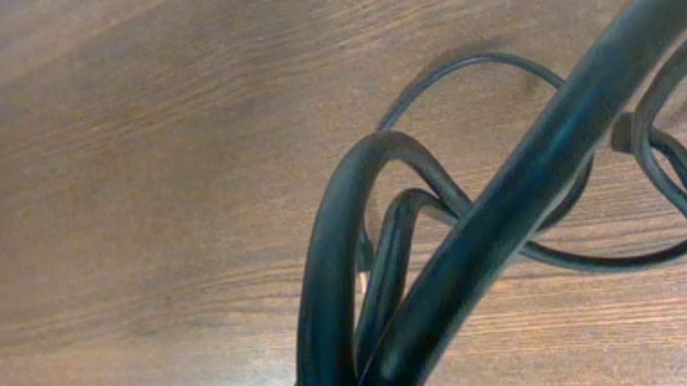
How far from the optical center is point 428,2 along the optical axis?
37.8cm

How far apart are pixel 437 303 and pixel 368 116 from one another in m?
0.339

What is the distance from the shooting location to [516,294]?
0.349m

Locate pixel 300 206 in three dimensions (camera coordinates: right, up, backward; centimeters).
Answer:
(-3.1, -1.0, -42.8)

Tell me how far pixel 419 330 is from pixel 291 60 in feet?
1.265

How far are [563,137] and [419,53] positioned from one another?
32.8cm

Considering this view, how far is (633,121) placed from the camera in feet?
1.036

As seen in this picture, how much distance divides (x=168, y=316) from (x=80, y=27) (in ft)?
0.933

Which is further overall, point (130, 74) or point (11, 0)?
point (11, 0)

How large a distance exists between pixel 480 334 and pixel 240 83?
0.844 feet

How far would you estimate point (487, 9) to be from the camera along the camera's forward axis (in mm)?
358

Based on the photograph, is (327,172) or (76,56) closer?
(327,172)

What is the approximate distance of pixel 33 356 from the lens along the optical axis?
1.939 feet

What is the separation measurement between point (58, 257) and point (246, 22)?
0.988 feet

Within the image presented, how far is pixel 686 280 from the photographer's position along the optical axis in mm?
303

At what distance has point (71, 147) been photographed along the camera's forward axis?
1.841 ft

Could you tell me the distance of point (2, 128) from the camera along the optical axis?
620mm

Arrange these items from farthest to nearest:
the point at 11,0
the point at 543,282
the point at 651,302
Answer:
the point at 11,0 > the point at 543,282 > the point at 651,302

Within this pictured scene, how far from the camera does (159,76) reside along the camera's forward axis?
19.78 inches

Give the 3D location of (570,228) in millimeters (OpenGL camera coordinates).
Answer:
(131, -20, -332)

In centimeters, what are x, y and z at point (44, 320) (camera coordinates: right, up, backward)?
(-29.3, -12.5, -58.3)

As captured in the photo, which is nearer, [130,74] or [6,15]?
[130,74]

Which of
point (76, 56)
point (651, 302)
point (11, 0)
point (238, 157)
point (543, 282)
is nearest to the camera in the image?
point (651, 302)
